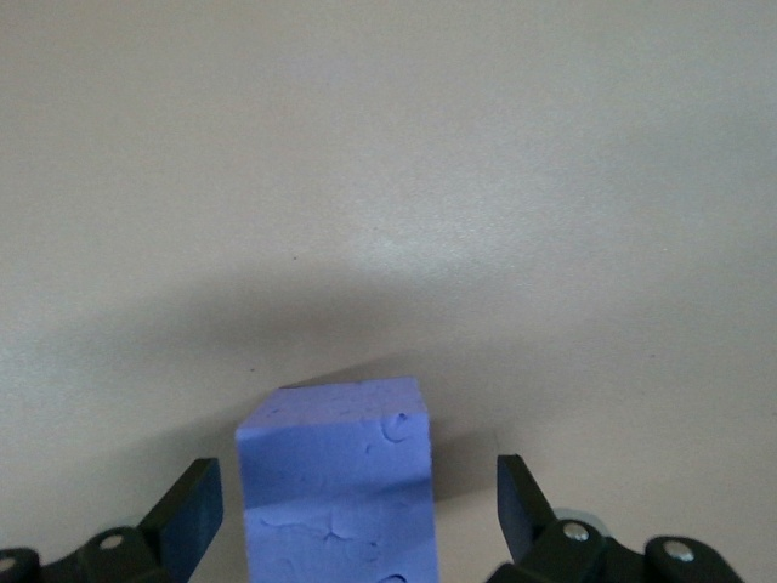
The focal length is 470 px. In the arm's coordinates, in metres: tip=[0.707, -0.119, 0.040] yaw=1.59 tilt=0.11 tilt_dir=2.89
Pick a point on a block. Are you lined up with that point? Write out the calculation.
Block: pixel (335, 456)
Going straight down, the gripper lands at: (359, 464)
Offset right in the picture ≈ -0.007 m
Offset up in the picture ≈ 0.006 m
Picture right, in the arm's axes = (cos(yaw), sin(yaw)) = (cos(1.59), sin(1.59)) = (-0.019, 1.000)
Picture up, in the arm's axes = (-sin(yaw), cos(yaw)) = (-1.000, -0.019)
Move = offset right × picture right + offset up × picture up = -0.007 × (-0.019, 1.000) + 0.006 × (-1.000, -0.019) = (-0.006, -0.007) m
Goal = tip + move = (0.707, -0.119) + (-0.006, -0.007) = (0.701, -0.126) m
Distance to move = √((-0.006)² + (-0.007)²) = 0.009 m
Lined up (within 0.02 m)? 0.009 < 0.02, so yes
